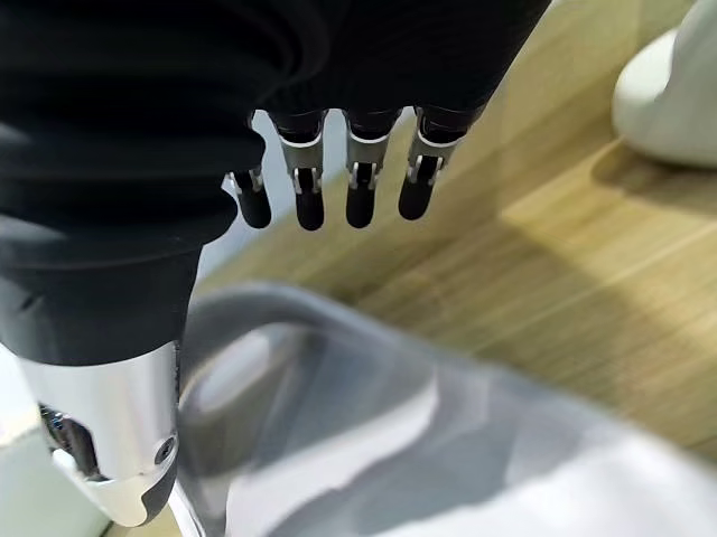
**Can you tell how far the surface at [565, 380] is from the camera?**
15.5 centimeters

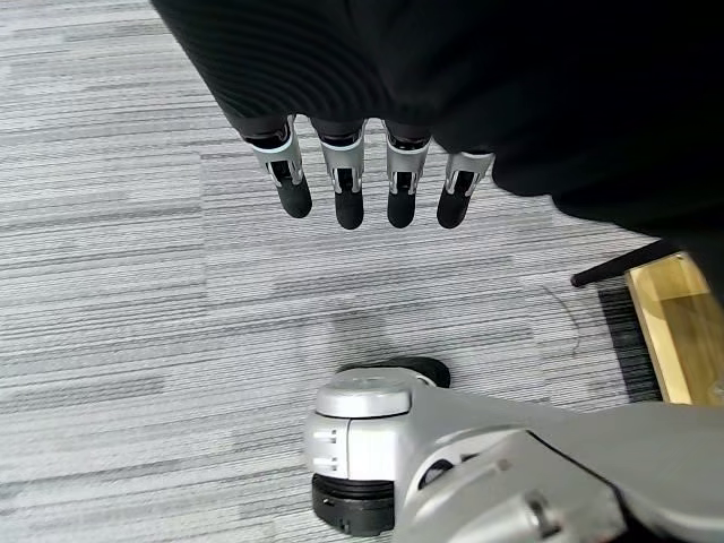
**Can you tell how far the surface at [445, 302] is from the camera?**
59.0 centimeters

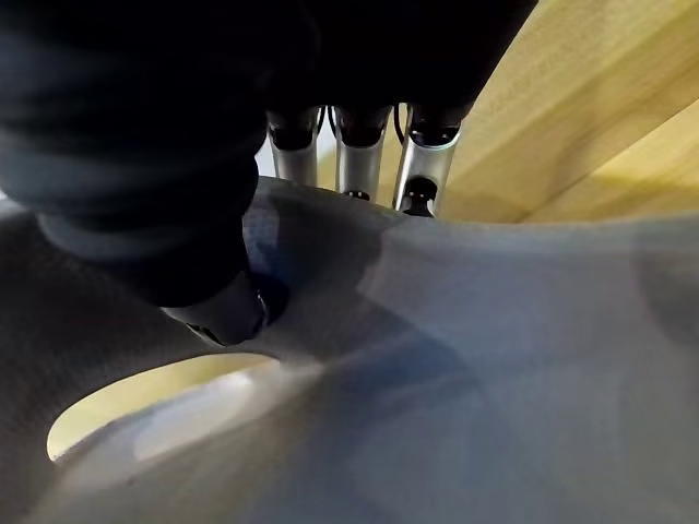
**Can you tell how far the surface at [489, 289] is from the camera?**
11.5 centimeters

